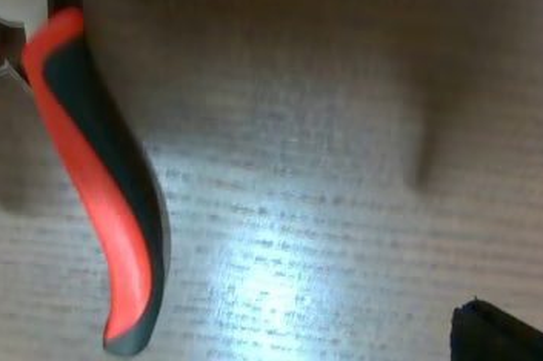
Gripper vs the pliers seen at column 102, row 154 in the camera picture: move up or move down to point straight at it?
Options: up | down
up

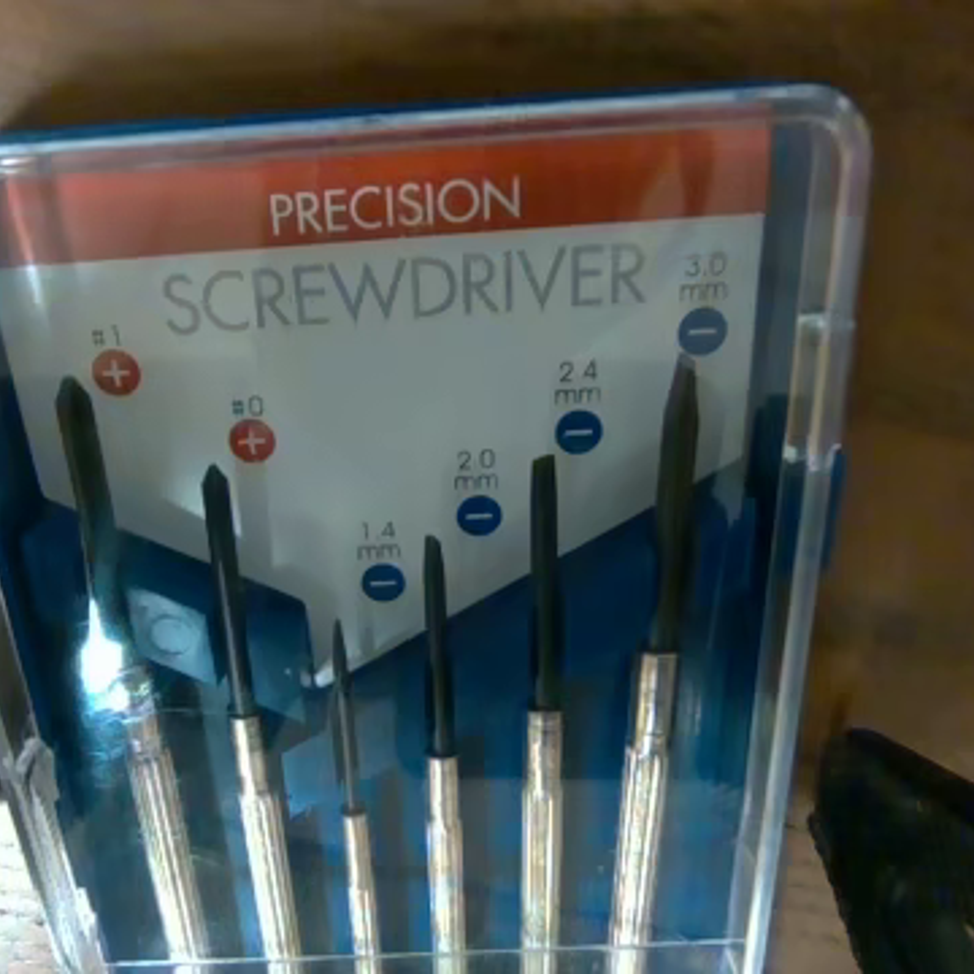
Gripper vs the screwdriver seen at column 101, row 539 in the camera picture: move up or move down to point straight at it?
Options: up | down
up

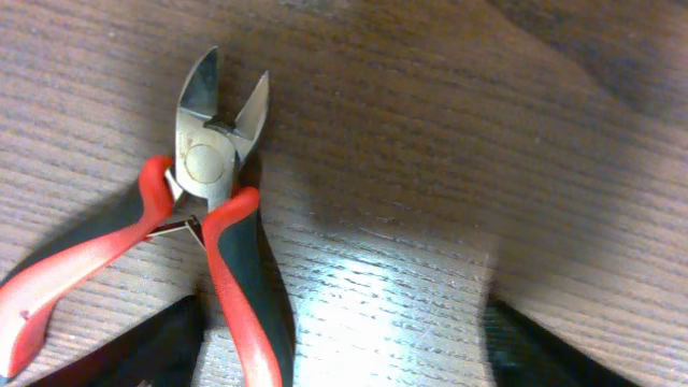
Gripper vs the pliers seen at column 216, row 144 in the camera picture: move up or move down to point straight at it?
Options: up | down
up

